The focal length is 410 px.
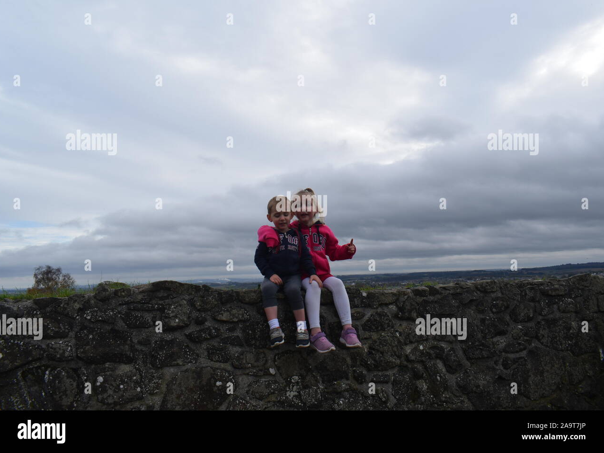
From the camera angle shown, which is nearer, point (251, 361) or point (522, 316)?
point (251, 361)

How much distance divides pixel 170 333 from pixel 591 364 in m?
4.79

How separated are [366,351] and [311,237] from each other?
1253 millimetres

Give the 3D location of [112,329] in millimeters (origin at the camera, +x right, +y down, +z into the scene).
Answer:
(-1614, 879, 3460)

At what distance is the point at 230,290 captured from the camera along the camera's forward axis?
382 cm

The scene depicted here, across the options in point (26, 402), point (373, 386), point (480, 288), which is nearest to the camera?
point (26, 402)

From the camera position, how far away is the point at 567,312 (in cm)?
488

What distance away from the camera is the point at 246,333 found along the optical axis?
3.68 metres

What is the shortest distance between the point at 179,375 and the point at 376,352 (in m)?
1.86

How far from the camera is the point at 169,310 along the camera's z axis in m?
3.59

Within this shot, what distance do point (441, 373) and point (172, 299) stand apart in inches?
110

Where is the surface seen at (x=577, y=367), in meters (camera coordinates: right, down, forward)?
(3.21, 1.64, 4.74)

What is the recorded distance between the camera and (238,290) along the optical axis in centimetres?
387

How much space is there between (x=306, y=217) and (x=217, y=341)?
152 centimetres

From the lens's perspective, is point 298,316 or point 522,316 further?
point 522,316

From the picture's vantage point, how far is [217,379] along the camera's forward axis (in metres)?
3.56

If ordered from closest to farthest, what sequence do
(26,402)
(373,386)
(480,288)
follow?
(26,402) → (373,386) → (480,288)

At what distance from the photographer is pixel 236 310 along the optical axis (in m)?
3.70

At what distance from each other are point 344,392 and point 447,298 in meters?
1.54

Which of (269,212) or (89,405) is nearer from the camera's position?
(89,405)

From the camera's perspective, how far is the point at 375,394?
12.7 feet

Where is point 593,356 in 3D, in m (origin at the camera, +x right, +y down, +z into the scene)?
(3.47, 1.55, 4.84)

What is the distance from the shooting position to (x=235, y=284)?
459 centimetres
